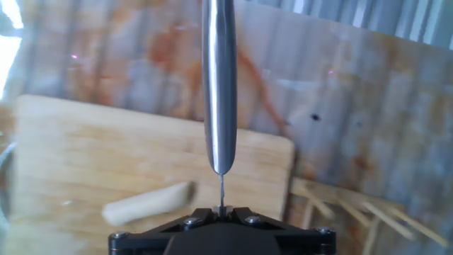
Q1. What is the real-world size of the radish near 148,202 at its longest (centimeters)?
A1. about 11.4 cm

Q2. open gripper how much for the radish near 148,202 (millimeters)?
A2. about 28 mm

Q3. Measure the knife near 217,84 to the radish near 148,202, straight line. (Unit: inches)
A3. about 11.0 in

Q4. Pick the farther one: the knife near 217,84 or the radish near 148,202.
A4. the radish

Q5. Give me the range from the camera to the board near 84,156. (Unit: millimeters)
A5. about 388 mm

